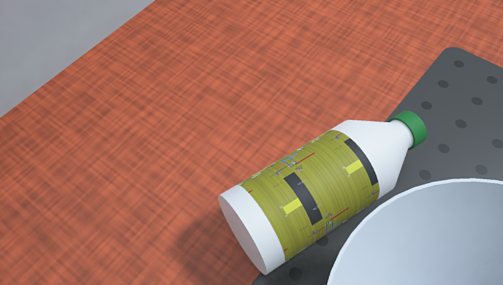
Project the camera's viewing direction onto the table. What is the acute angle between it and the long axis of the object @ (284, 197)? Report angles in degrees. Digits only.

60

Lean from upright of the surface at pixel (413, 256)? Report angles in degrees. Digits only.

34

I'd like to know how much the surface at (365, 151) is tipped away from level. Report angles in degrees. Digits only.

13

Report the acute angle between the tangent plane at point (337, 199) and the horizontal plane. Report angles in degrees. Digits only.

46

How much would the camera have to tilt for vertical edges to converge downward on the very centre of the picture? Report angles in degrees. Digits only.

33

